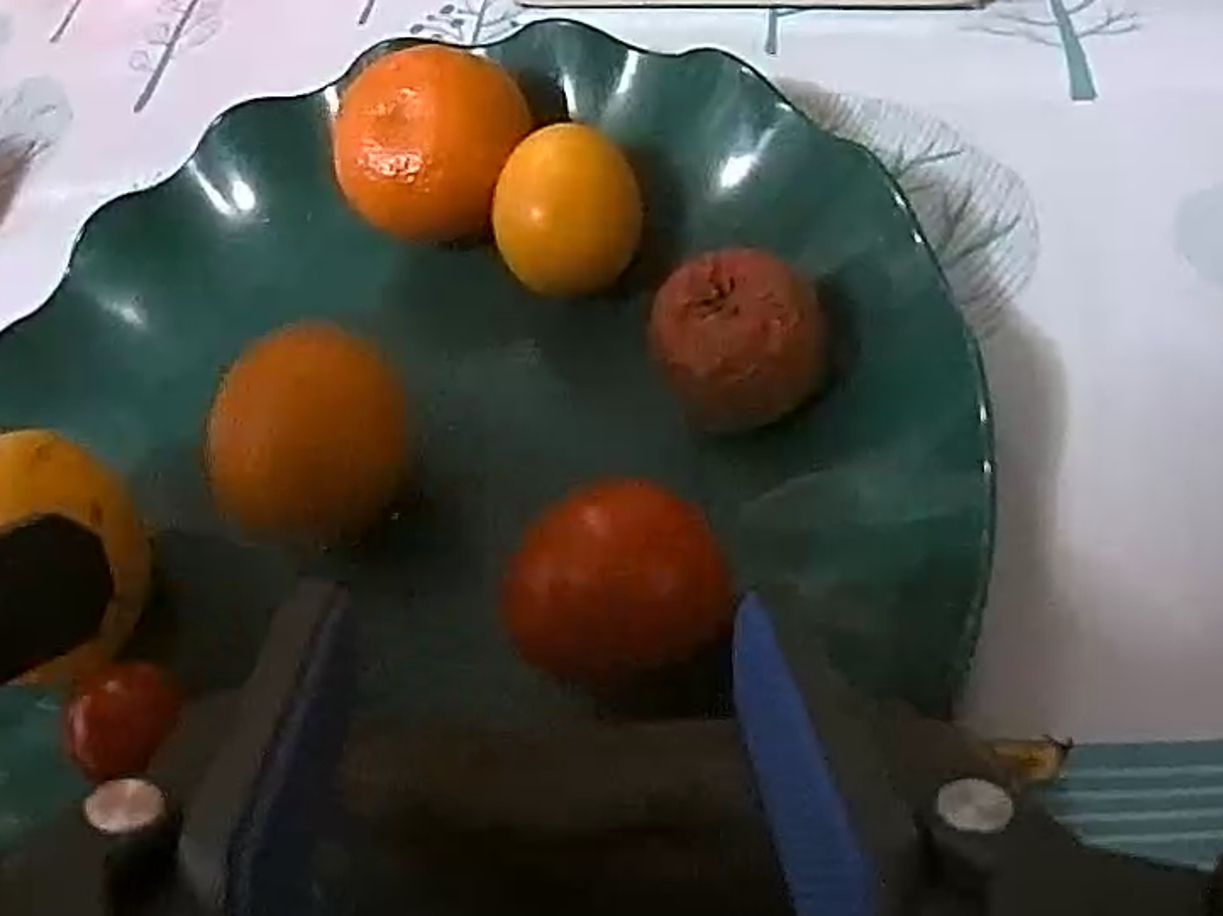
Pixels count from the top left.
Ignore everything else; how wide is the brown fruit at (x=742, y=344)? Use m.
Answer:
~0.03 m
